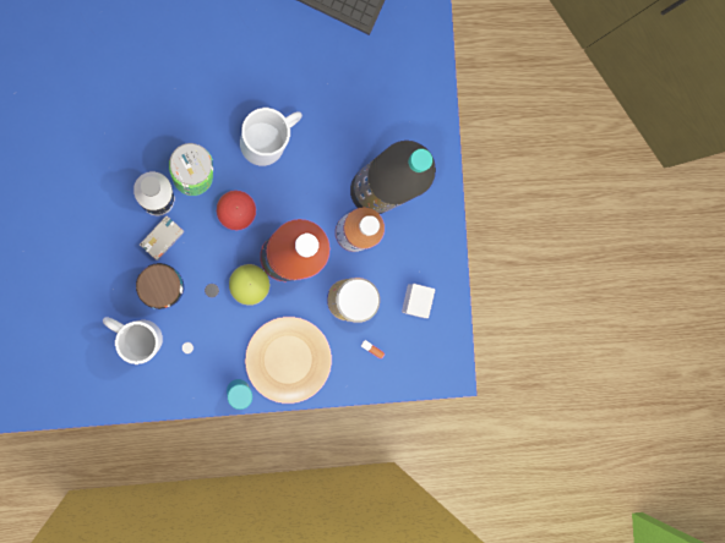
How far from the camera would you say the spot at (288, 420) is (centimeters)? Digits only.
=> 207
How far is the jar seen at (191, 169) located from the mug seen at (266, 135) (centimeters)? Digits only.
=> 20
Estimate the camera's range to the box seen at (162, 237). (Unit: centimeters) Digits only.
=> 127
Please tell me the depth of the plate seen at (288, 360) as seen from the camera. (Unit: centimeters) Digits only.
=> 133
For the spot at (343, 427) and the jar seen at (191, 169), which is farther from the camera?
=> spot at (343, 427)
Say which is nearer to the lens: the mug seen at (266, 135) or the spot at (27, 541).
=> mug seen at (266, 135)
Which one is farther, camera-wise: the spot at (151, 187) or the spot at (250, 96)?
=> spot at (250, 96)
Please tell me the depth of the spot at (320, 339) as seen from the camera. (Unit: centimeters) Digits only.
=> 133
